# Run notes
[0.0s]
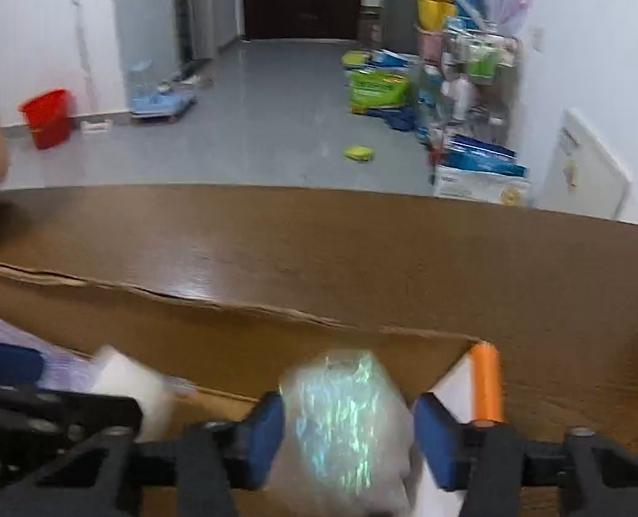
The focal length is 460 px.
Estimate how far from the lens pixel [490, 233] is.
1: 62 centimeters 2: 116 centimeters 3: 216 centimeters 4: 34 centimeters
4: 34 centimeters
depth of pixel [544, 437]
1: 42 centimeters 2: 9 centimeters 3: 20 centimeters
3: 20 centimeters
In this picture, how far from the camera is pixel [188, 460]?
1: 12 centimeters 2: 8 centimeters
2: 8 centimeters
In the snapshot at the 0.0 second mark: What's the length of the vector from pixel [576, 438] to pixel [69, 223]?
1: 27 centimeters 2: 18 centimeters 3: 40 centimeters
3: 40 centimeters
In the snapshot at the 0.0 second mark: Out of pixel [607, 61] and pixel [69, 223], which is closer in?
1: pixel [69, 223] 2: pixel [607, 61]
1: pixel [69, 223]
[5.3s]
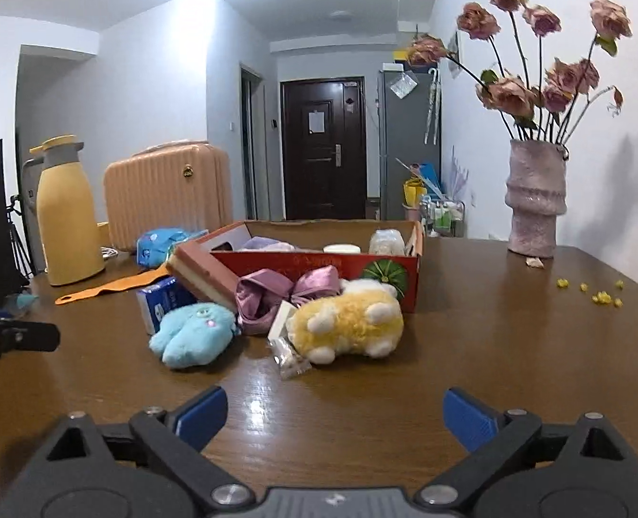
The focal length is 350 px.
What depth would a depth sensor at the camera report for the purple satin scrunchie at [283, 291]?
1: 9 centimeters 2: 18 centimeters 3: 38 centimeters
3: 38 centimeters
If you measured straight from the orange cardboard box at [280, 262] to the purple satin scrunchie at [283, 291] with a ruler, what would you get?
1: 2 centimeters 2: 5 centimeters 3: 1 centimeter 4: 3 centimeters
2: 5 centimeters
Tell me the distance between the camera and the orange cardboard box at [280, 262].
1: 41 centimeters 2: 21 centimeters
1: 41 centimeters
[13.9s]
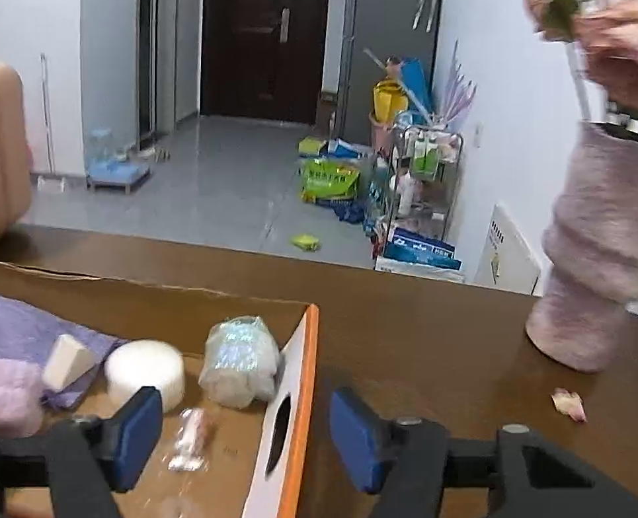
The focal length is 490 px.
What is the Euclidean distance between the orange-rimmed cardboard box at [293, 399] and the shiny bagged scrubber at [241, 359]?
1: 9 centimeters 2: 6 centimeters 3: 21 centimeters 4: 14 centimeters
2: 6 centimeters
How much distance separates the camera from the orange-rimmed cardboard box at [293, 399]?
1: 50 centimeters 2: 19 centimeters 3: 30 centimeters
3: 30 centimeters
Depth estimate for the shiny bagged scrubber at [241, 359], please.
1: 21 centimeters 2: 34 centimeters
2: 34 centimeters
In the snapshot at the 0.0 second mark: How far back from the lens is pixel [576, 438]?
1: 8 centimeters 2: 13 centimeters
1: 8 centimeters
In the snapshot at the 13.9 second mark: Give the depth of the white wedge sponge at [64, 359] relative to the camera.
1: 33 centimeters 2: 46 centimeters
1: 33 centimeters
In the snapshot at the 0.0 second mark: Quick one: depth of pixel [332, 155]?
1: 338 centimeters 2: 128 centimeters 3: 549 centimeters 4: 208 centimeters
4: 208 centimeters
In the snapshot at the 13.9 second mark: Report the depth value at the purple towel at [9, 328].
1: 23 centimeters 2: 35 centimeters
2: 35 centimeters
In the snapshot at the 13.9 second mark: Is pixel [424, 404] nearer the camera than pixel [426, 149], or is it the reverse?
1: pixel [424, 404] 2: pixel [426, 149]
1: pixel [424, 404]
